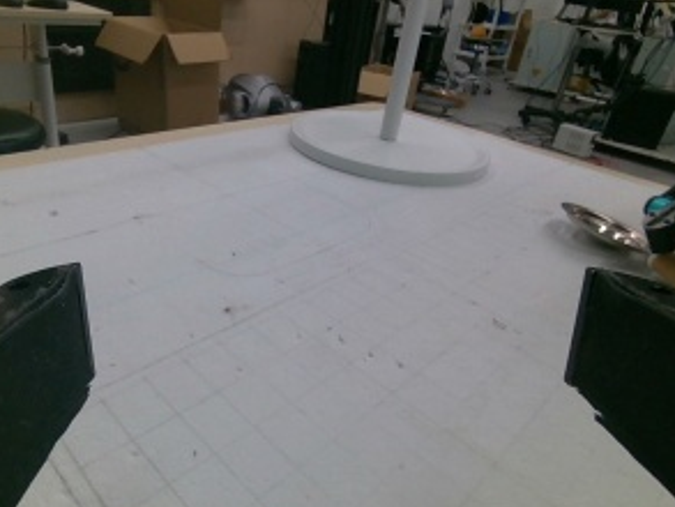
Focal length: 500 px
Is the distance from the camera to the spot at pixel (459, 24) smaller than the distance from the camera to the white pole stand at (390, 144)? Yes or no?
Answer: no
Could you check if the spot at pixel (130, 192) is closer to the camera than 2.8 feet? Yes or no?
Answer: yes
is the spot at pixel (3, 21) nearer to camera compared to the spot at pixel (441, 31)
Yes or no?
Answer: yes
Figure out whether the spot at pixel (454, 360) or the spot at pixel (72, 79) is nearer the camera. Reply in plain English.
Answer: Should be the spot at pixel (454, 360).
